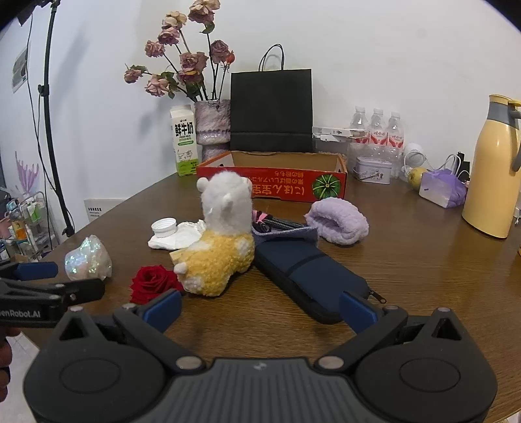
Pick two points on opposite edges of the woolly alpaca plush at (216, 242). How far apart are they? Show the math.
True span ≈ 12.8 cm
Opposite edges: (197, 294), (241, 176)
Span in pixels = √((241 - 197)² + (294 - 176)²) = 126 px
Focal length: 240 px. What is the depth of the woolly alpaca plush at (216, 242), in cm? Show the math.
Distance from the camera = focal length × true span / span in pixels = 240 × 12.8 / 126 = 24.4 cm
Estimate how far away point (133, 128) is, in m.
0.88
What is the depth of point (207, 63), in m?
0.69
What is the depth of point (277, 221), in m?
0.32
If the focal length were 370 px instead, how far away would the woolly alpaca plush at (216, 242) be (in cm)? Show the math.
Distance from the camera = focal length × true span / span in pixels = 370 × 12.8 / 126 = 37.6 cm
